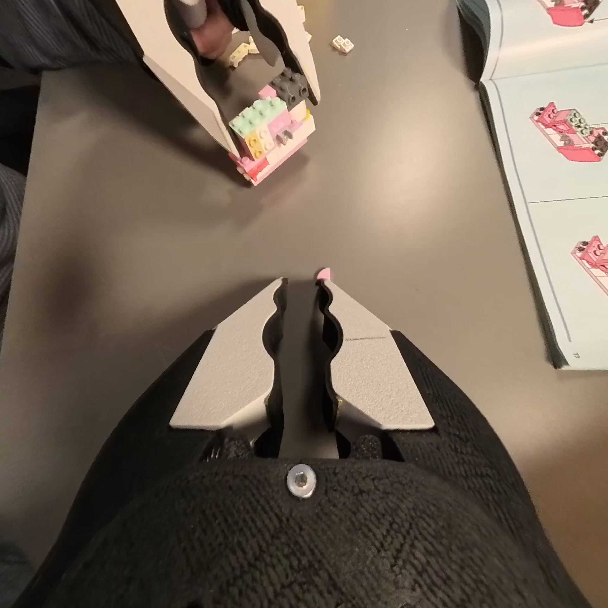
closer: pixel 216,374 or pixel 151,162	pixel 216,374
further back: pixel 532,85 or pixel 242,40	pixel 242,40
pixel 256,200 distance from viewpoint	7.1 inches
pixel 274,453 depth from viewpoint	5.2 inches
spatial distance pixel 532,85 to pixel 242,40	9.3 inches
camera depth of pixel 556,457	4.6 inches
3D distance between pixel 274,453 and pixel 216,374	3.2 inches
